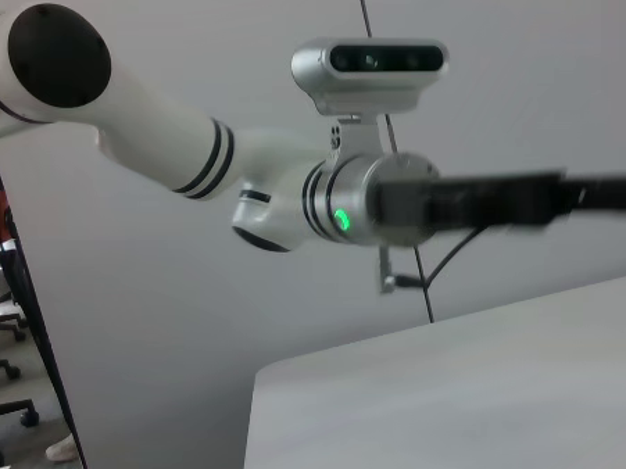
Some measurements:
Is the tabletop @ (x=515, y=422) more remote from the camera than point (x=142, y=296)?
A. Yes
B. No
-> B
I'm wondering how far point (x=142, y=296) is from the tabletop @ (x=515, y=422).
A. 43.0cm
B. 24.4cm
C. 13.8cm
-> A
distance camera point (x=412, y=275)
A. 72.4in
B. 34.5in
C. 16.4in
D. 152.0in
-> B
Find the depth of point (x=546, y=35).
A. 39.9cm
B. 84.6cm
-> B
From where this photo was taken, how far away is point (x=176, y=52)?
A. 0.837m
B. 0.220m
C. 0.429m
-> A
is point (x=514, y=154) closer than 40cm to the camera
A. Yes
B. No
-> B
